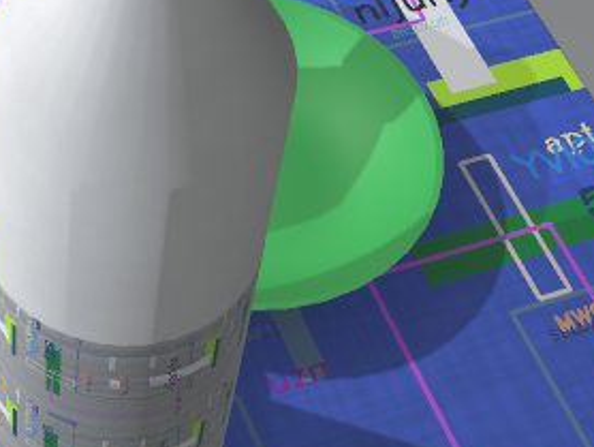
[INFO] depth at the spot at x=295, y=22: 0.738 metres
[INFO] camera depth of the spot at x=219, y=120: 0.422 metres
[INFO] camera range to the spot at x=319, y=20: 0.734 metres
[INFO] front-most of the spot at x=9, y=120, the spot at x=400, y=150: The spot at x=9, y=120
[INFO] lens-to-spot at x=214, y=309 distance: 0.489 metres
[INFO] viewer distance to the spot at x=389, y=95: 0.724 metres
